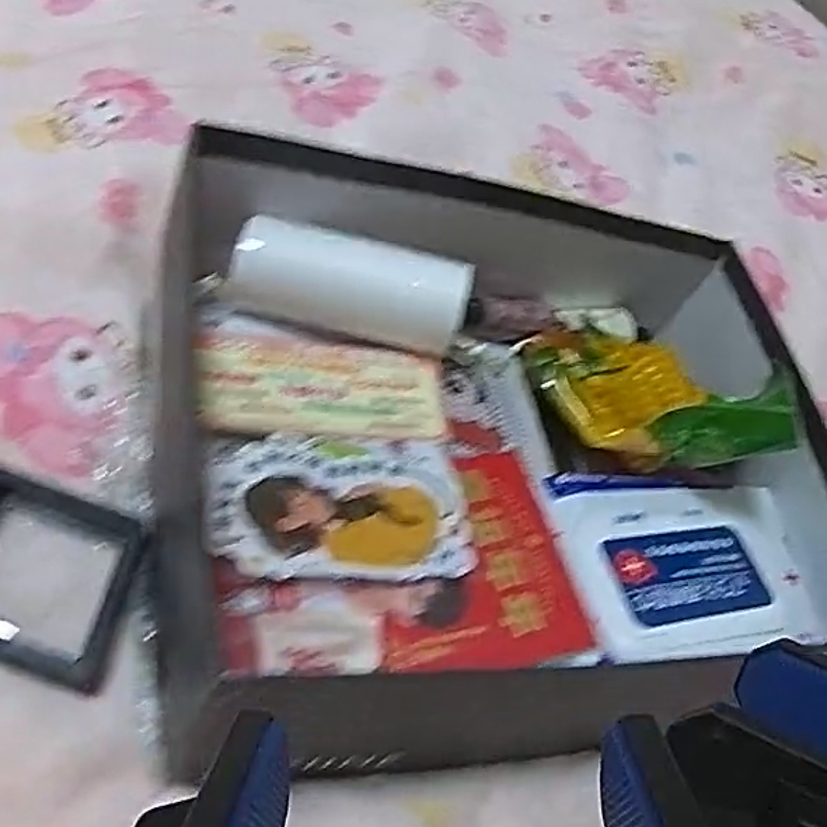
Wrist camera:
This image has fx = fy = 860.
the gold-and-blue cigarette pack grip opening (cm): no gold-and-blue cigarette pack in view
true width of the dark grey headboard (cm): no dark grey headboard visible
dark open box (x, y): (513, 725)
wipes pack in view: 1
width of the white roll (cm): 4
